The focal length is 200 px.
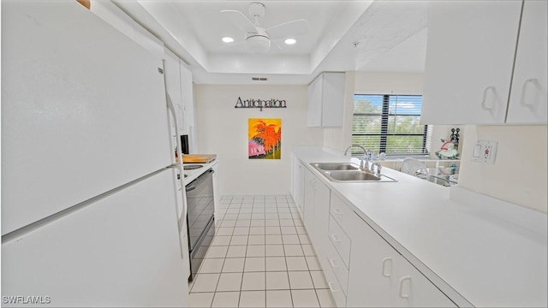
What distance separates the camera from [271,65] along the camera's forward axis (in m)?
3.14

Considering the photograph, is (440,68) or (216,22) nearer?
(440,68)

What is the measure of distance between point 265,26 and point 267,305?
2.76 m

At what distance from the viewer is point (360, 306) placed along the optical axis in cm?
111

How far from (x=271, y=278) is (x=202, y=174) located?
124 centimetres

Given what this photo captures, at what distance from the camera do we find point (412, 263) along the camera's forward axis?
0.75m

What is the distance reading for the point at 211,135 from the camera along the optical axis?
407 centimetres

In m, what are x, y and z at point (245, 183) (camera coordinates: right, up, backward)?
(-0.59, -0.61, -4.25)

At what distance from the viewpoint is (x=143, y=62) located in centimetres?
86

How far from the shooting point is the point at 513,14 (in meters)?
0.76

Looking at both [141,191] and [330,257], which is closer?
[141,191]

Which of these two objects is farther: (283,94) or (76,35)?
(283,94)

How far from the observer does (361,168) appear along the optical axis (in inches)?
89.6

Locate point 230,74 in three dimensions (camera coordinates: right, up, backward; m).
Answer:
(-0.68, 1.25, -3.24)

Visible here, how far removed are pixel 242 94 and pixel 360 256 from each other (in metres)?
3.51

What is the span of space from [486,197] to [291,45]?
2.57 metres

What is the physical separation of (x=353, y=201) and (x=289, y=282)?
1130 mm

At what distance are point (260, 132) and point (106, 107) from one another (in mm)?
3460

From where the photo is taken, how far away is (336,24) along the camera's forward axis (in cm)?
205

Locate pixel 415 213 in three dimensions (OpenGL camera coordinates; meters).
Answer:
(0.76, -0.32, -1.10)

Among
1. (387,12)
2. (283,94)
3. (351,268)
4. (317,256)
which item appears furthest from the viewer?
(283,94)

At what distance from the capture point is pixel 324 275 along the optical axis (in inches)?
75.8

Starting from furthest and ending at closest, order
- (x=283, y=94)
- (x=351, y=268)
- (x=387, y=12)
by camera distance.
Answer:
(x=283, y=94), (x=387, y=12), (x=351, y=268)
